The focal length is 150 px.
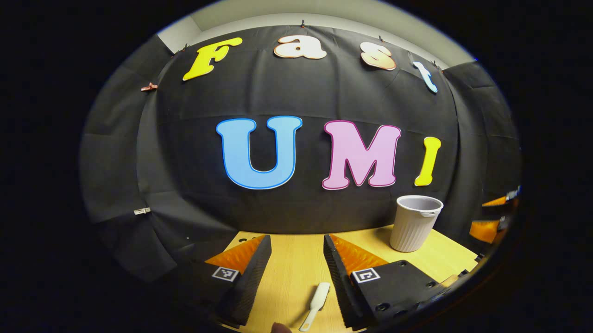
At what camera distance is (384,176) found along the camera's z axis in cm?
50.2

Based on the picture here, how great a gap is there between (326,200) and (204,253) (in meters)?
0.65

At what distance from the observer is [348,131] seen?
0.46 meters

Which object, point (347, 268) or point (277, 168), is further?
point (277, 168)

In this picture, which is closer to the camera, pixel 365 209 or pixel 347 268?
pixel 347 268

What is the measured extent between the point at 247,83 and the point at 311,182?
1.567 feet

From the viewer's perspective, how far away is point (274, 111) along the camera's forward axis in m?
0.45

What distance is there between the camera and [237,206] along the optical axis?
0.55m

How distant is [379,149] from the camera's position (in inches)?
18.85

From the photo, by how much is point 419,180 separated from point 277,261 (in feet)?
2.42

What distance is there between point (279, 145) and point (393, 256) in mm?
685

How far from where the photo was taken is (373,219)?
59.7cm

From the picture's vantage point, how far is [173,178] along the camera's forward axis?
47.2 cm

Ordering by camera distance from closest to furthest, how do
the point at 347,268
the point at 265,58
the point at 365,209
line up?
the point at 347,268 < the point at 265,58 < the point at 365,209

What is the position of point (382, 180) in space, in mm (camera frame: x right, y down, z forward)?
(336, 48, 507)

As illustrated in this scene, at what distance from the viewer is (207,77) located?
41.0 centimetres

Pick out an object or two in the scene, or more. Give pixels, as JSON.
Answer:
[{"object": "broom", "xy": [315, 305]}]

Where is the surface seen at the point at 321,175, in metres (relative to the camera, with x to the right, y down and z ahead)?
(0.088, 0.027, 0.513)
